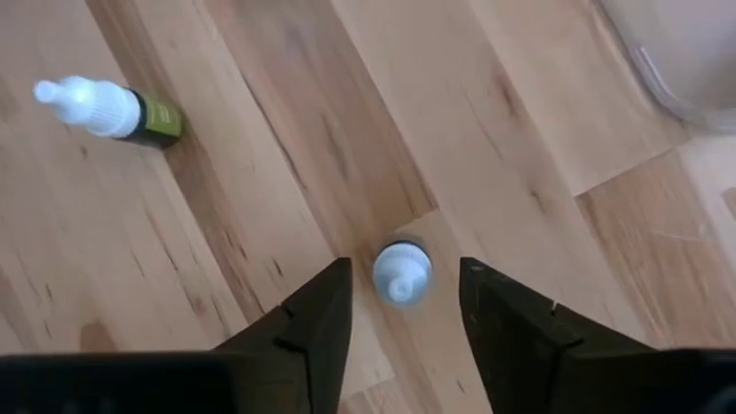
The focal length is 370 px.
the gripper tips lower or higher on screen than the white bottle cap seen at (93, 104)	Lower.
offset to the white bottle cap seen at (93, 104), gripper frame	Left: 93 millimetres / up: 46 millimetres / forward: 18 millimetres.
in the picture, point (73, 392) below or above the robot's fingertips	Below.
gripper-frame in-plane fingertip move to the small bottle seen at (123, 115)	Left: 90 millimetres / up: 42 millimetres.
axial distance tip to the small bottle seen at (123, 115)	25 millimetres.
